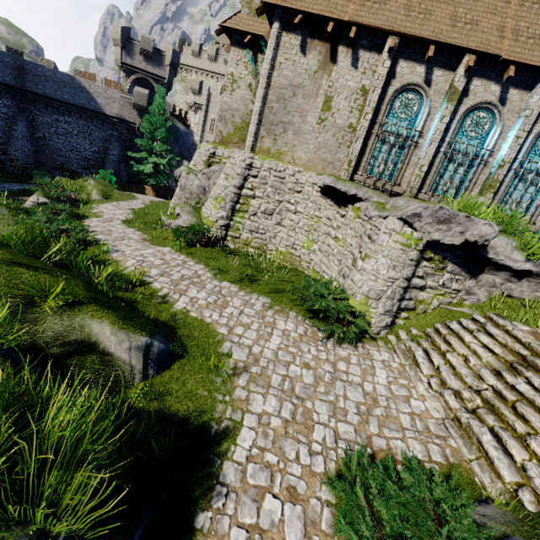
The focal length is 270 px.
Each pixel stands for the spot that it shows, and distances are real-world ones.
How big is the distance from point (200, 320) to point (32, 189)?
15.5 m

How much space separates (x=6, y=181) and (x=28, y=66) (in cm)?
1152

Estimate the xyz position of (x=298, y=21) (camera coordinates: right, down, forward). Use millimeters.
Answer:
(1136, -9987, 10852)

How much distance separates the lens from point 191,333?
6.57 metres

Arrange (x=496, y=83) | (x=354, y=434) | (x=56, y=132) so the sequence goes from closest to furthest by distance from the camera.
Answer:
(x=354, y=434) < (x=496, y=83) < (x=56, y=132)

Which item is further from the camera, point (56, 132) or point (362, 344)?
point (56, 132)

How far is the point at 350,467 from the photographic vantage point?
4.27 metres

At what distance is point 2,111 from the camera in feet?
84.9

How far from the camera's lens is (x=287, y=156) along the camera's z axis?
13039 millimetres

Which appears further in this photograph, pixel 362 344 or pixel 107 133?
pixel 107 133

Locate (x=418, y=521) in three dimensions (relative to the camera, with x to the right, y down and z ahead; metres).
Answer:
(1.89, 3.20, 3.44)

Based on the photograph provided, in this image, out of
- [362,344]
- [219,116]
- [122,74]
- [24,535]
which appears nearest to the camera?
[24,535]

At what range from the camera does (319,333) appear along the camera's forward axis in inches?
310

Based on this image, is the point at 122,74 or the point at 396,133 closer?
the point at 396,133

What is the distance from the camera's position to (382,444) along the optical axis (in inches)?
200

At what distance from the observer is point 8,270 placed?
487 cm

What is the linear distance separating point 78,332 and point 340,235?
937 centimetres

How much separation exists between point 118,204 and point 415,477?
20061 millimetres

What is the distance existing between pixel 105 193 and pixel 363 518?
71.6 ft

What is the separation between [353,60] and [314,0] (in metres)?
2.73

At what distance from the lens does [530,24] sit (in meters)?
10.5

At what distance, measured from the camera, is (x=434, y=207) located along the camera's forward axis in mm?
7652

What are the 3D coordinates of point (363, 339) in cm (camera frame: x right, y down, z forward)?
(281, 209, 812)
